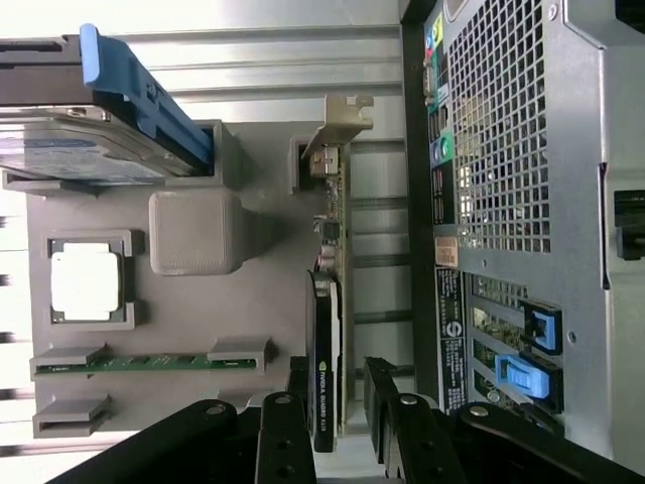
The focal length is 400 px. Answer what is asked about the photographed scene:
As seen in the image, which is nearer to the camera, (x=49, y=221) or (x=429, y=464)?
(x=429, y=464)

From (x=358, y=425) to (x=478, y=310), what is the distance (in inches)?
4.69

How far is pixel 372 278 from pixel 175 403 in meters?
0.161

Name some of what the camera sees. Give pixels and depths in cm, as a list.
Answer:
- gpu [325,333]: 19.7 cm

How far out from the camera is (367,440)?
0.284 m

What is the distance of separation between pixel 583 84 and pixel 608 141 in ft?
0.066

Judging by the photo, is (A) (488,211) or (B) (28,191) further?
(B) (28,191)

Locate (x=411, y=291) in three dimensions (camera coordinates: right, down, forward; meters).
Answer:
(0.060, 0.030, 0.266)

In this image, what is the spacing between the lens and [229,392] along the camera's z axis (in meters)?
0.270

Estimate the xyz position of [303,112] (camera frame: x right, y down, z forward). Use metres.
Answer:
(-0.012, -0.093, 0.275)

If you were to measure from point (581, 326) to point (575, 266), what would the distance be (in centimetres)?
1.8

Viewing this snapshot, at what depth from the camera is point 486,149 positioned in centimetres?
18.4

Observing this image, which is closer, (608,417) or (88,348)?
(608,417)

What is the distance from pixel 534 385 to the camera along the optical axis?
0.464 feet

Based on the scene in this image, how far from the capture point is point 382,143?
27.8cm

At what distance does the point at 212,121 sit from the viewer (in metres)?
0.230

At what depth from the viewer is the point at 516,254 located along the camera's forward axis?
0.160m

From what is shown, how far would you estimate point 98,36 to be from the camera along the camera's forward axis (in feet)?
0.357
